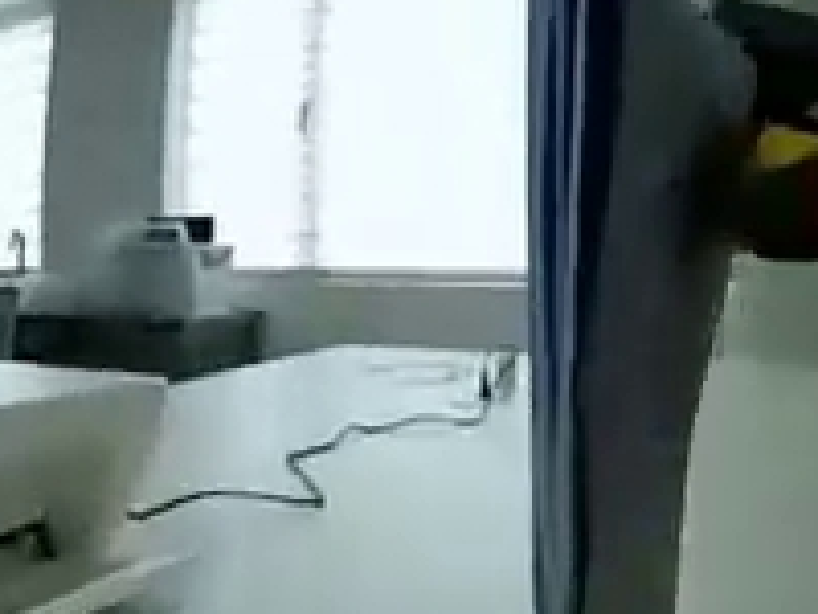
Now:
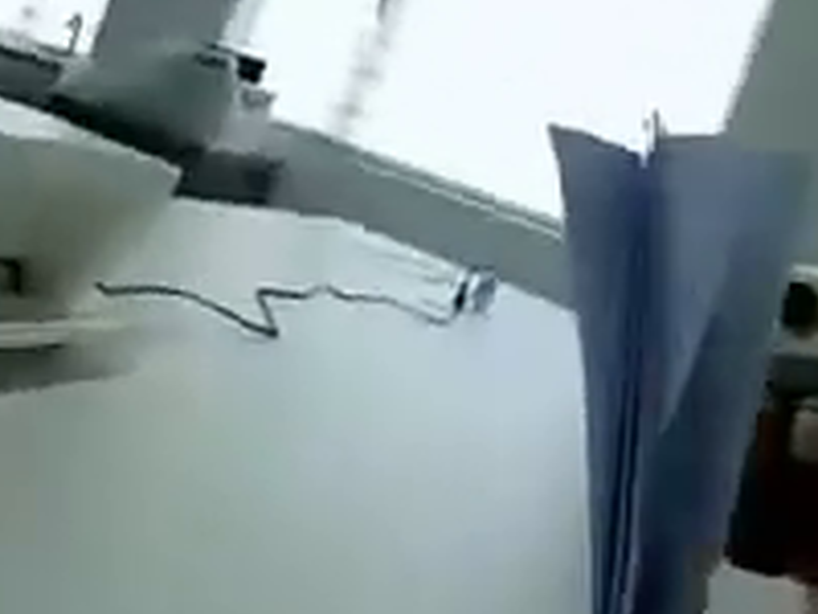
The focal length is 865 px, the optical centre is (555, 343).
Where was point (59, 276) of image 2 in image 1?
[86, 524]
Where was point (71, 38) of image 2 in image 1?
[18, 256]
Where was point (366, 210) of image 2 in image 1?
[361, 328]
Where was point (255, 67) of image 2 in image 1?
[204, 225]
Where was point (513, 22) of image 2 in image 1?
[434, 96]
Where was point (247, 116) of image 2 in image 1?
[212, 277]
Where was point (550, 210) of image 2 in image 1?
hidden
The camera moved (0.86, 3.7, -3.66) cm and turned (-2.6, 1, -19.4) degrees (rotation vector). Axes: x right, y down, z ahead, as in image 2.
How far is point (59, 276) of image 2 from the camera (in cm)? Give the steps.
Same point in image 1: (86, 524)
Lens distortion: too large to triangulate
Depth ≈ 60.6 cm
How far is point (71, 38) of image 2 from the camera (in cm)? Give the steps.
Same point in image 1: (18, 256)
Lens distortion: too large to triangulate
Depth ≈ 281.4 cm
